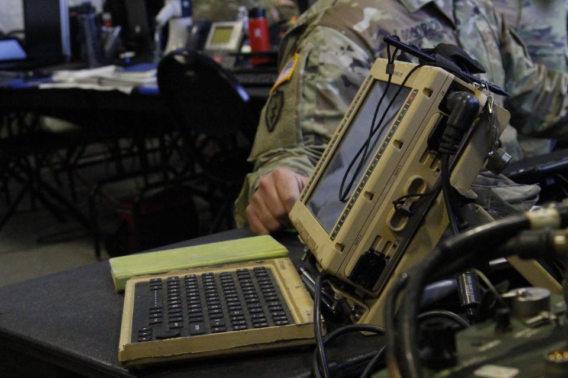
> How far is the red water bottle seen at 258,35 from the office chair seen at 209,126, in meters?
About 0.558 meters.
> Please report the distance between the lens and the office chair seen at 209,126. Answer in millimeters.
3786 millimeters from the camera.
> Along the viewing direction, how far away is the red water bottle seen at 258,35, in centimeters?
I'd estimate 418.0 centimeters.
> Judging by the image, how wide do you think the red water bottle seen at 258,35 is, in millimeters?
Around 73 millimeters across.
